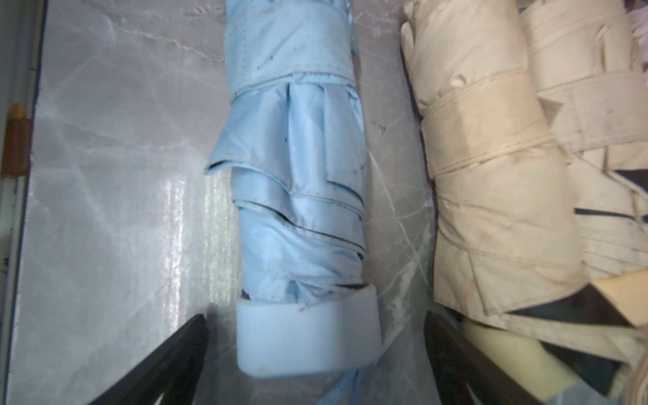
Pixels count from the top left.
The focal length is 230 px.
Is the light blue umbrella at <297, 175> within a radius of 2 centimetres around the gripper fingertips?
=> no
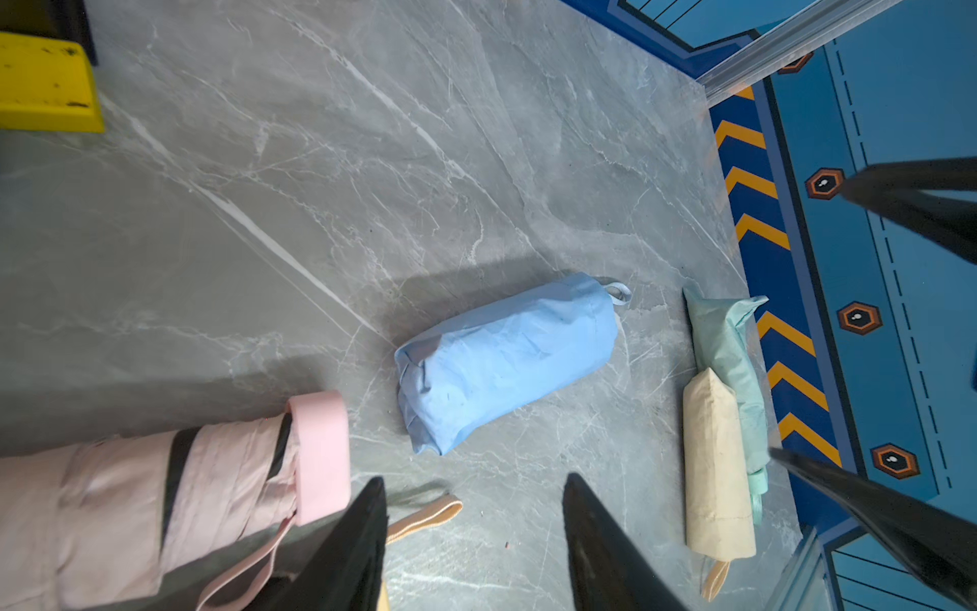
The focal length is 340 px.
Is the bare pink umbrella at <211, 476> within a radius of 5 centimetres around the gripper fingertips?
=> no
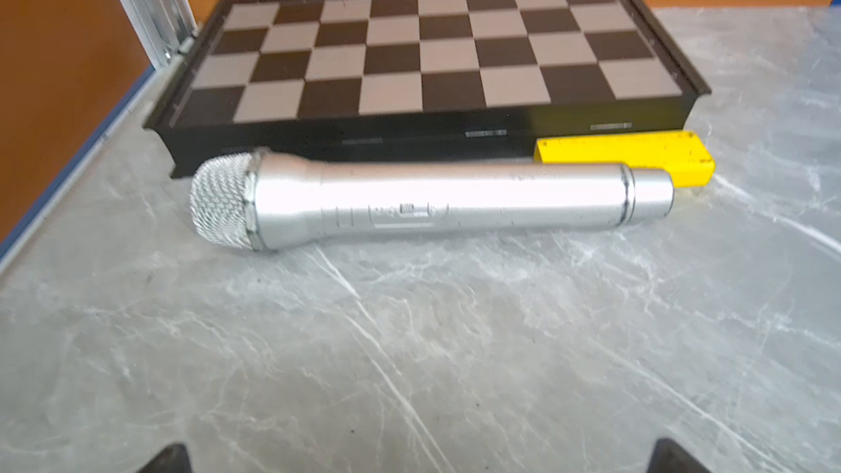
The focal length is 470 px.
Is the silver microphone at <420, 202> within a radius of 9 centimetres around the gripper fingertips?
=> no
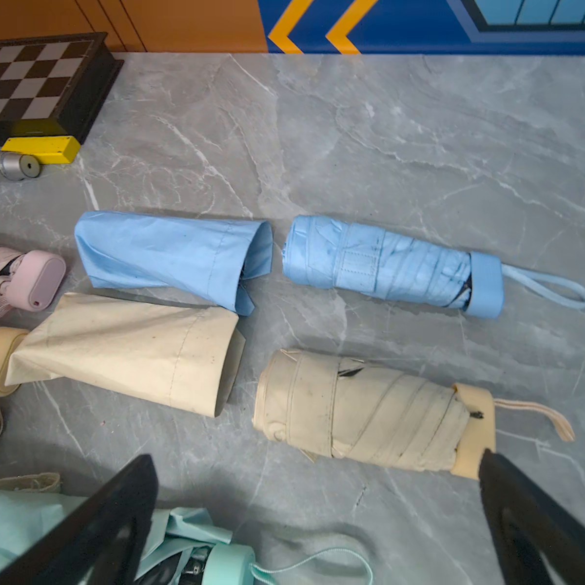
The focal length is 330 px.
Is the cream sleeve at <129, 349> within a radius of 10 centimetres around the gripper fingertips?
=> no
